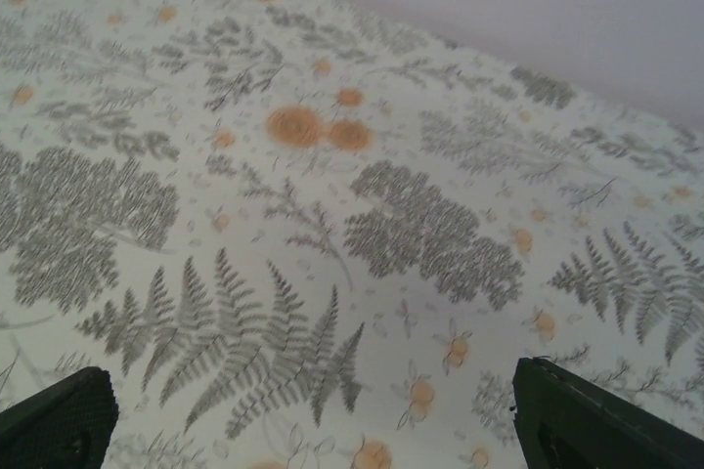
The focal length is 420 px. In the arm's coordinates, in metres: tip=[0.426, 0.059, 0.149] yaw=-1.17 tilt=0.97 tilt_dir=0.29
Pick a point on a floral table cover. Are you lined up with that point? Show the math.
Floral table cover: pixel (256, 202)
Spot straight below the gripper: (277, 436)
Gap right in the picture: about -0.019 m
Gap up in the picture: about 0.139 m
Picture right, in the arm's axes = (cos(yaw), sin(yaw)) = (cos(-1.17), sin(-1.17)) = (0.390, -0.921)
Picture up, in the arm's axes = (-sin(yaw), cos(yaw)) = (0.921, 0.390)
Move = gap right * picture right + gap up * picture up = -0.019 * (0.390, -0.921) + 0.139 * (0.921, 0.390) = (0.121, 0.072) m
Target = tip + move = (0.426, 0.059) + (0.121, 0.072) = (0.547, 0.131) m
Length of the move = sqrt(0.121^2 + 0.072^2) = 0.141 m
Lined up (within 0.02 m)? 0.141 >= 0.02, so no
